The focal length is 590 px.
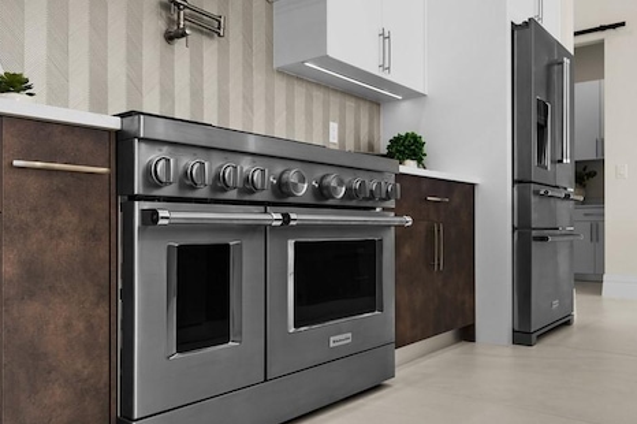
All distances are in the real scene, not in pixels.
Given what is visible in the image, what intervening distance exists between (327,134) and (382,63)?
43 centimetres

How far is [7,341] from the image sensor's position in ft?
3.92

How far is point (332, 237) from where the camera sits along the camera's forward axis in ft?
6.55

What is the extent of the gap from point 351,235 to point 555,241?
1.78 metres

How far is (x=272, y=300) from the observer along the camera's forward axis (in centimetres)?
174

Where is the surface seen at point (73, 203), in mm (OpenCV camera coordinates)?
(-556, -20, 1328)

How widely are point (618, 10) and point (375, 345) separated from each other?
450 centimetres

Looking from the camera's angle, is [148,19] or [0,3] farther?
[148,19]

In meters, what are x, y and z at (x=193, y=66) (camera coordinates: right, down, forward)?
(-0.48, -0.56, 2.29)

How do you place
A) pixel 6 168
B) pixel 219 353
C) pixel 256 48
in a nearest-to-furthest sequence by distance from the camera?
pixel 6 168, pixel 219 353, pixel 256 48

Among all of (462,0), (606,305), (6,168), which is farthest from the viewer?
(606,305)

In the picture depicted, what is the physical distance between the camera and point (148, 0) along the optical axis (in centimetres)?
213

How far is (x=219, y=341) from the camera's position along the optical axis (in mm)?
1590

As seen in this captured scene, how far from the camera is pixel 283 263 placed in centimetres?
178

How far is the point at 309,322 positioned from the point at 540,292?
178cm

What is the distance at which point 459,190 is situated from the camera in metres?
3.04

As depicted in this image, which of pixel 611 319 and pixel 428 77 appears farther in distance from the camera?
pixel 611 319

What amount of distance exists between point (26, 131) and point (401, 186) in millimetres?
1640

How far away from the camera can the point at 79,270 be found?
1.33 metres

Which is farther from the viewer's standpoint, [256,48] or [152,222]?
[256,48]

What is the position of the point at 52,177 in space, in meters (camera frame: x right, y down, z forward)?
(-0.58, -0.08, 1.29)

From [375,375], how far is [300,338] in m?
0.49

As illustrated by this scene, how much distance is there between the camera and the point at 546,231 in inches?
128
